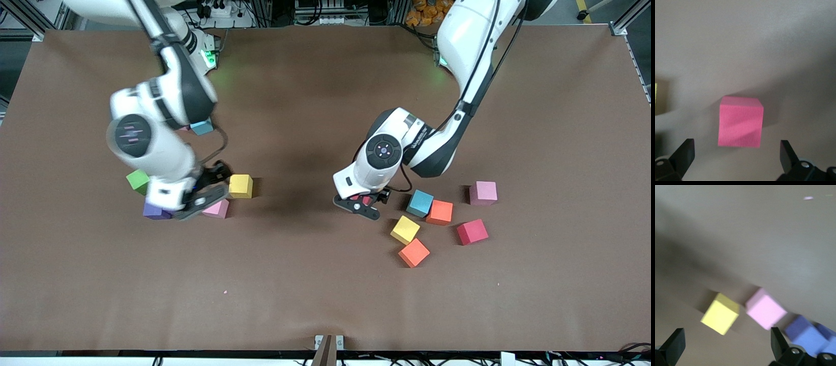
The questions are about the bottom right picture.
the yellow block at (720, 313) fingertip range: 16.1 centimeters
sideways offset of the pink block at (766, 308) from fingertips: right 7.3 centimeters
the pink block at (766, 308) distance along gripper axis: 14.4 centimeters
